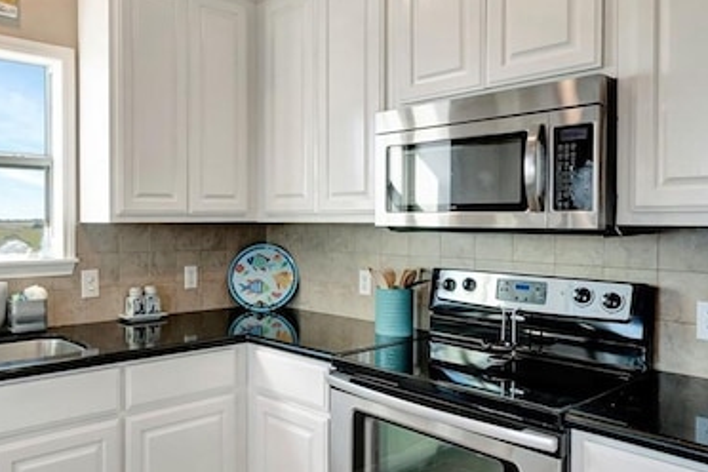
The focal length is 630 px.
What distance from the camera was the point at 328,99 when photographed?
8.57 ft

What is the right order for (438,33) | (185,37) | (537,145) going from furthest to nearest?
(185,37) > (438,33) > (537,145)

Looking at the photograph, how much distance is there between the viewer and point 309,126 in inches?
106

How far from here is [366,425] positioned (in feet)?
6.47

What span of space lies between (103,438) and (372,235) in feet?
4.64

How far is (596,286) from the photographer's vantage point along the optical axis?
2.07 meters

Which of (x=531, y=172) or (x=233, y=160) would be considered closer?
(x=531, y=172)

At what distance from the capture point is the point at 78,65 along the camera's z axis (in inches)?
105

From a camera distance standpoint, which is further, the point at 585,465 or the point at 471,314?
the point at 471,314

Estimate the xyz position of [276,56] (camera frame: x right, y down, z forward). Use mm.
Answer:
(-351, -788, 2848)

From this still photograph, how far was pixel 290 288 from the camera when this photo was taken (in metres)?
3.13

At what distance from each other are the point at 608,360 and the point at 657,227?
0.43 meters

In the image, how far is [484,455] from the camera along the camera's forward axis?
1.67m

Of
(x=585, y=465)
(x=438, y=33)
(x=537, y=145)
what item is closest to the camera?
(x=585, y=465)

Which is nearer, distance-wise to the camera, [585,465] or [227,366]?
[585,465]

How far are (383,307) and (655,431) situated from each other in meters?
1.21

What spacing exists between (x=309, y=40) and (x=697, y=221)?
1648mm

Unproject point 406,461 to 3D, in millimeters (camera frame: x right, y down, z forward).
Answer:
(155, 685, 1890)

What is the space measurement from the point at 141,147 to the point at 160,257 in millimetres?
611

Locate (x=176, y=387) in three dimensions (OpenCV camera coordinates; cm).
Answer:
(-66, 56, 225)

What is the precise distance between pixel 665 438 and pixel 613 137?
807 mm

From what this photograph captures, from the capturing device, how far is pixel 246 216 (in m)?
2.90

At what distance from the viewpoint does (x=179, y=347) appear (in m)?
2.25
